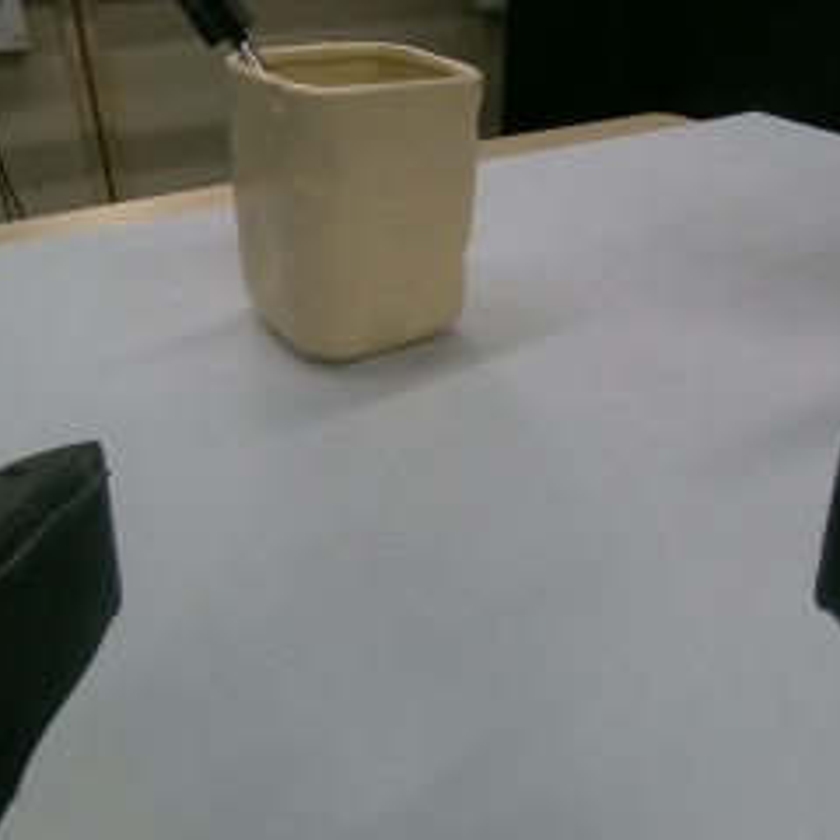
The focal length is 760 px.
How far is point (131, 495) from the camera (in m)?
0.25
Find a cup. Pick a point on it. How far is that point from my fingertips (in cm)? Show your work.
Where the fingertips would meet: pixel (458, 470), depth ≈ 11.4 cm
Cup: pixel (358, 113), depth ≈ 25.4 cm
Ahead = object depth − fingertip depth = 25.4 − 11.4 = 14.0 cm
Right of the fingertips ≈ -2.1 cm
Down from the fingertips ≈ -11.0 cm
Distance = √(ahead² + right² + down²) = √(14.0² + (-2.1)² + (-11.0)²) = 17.9 cm
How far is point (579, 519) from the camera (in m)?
0.24
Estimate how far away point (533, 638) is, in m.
0.20
